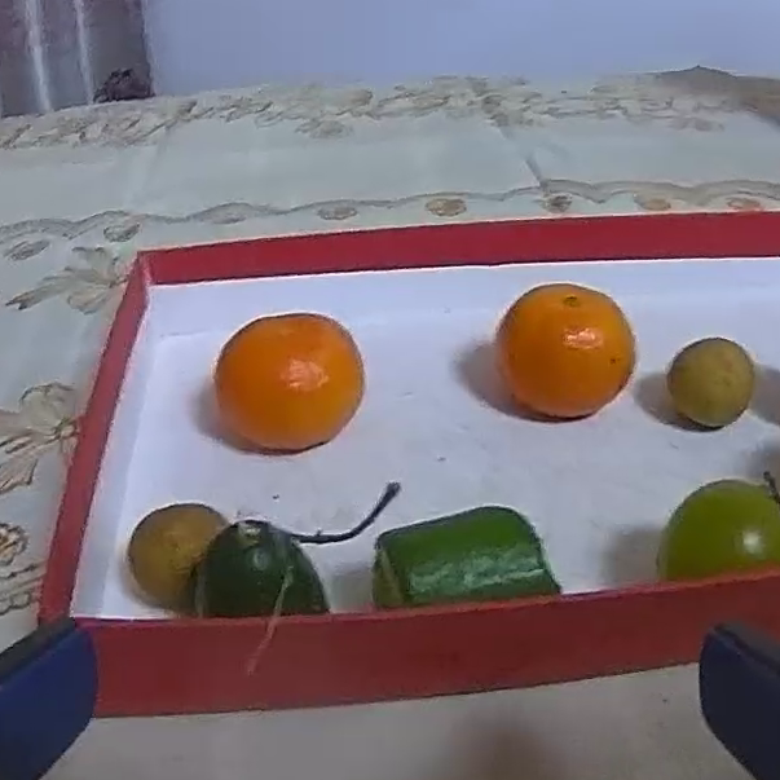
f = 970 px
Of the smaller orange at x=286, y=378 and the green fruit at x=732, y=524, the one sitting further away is the smaller orange.
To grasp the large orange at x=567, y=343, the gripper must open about 1.7 inches.
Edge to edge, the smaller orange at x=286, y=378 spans 1.7 inches.
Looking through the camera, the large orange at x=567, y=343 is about 11.2 inches away.
